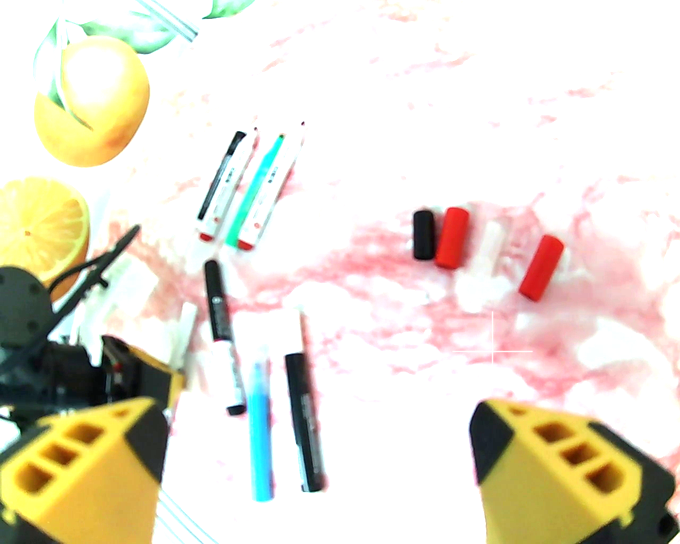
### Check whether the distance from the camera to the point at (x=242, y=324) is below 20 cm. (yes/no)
No.

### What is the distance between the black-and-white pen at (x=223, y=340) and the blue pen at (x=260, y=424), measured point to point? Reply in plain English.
Roughly 8.0 cm.

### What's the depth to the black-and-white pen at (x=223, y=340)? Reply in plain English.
Approximately 28.6 cm.

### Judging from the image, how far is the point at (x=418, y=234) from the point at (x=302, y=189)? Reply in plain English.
I'd say 11.9 cm.

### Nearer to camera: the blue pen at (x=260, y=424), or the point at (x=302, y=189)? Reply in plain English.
The blue pen at (x=260, y=424), it seems.

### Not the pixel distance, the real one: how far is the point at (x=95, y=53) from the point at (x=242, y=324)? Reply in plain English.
roughly 63.6 cm

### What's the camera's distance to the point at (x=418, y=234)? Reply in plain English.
The depth is 22.1 cm.

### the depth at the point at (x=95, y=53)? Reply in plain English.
The camera is 49.9 cm from the point at (x=95, y=53).

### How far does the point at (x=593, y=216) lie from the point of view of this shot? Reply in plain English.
About 16.9 cm from the camera.

